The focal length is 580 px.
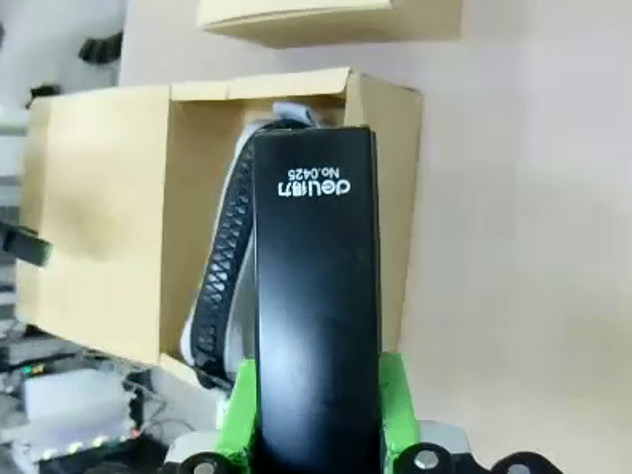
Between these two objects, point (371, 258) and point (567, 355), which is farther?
point (567, 355)

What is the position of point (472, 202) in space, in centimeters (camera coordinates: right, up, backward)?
(10.5, 2.3, -38.3)

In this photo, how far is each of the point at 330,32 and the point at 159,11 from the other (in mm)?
285

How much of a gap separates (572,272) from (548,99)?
11.0 cm

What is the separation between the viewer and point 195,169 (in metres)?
0.47

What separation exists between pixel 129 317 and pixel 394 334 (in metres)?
0.23

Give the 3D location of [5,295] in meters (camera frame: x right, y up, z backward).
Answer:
(-1.081, -0.199, -1.824)

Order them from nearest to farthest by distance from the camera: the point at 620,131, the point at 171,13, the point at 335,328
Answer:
the point at 335,328, the point at 620,131, the point at 171,13

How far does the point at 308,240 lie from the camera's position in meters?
0.12

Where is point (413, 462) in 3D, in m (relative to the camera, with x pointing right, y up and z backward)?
(0.019, -0.042, -0.103)

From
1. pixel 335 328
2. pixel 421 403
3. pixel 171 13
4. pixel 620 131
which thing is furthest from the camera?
pixel 171 13

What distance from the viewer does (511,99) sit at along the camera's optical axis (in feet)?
1.18

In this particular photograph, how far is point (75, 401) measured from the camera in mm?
2093

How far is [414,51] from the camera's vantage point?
405 millimetres

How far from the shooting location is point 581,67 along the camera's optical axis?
0.33 metres

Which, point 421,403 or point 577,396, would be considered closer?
point 577,396

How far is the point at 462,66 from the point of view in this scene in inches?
15.03

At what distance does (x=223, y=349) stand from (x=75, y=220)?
22.4 centimetres

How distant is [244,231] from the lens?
38.5 cm

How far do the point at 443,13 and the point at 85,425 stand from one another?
7.315ft

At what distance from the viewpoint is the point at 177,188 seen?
46.5 centimetres

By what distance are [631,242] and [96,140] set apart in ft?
1.43

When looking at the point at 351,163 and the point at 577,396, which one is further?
the point at 577,396
